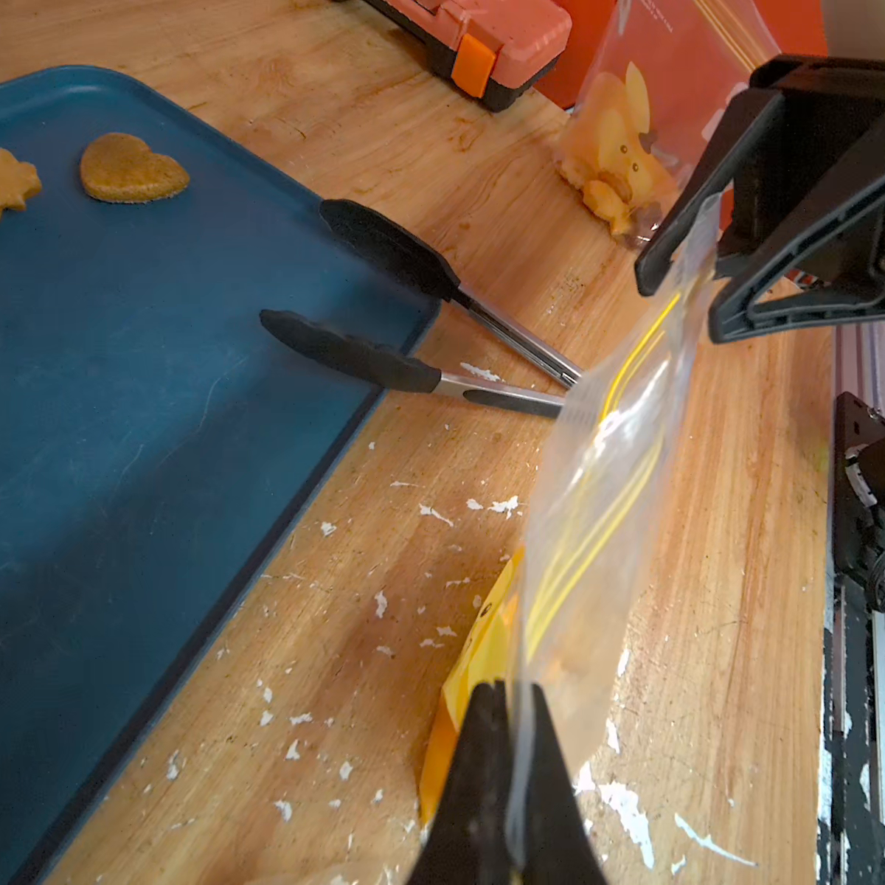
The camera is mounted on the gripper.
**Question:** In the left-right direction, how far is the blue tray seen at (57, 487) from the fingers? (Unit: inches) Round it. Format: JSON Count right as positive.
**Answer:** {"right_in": -8}

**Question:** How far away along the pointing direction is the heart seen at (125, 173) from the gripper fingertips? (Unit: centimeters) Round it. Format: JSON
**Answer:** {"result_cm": 25}

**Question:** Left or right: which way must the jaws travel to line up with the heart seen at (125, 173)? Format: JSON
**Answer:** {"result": "left"}

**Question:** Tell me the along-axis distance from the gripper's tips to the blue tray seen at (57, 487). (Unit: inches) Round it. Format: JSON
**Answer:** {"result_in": 5}

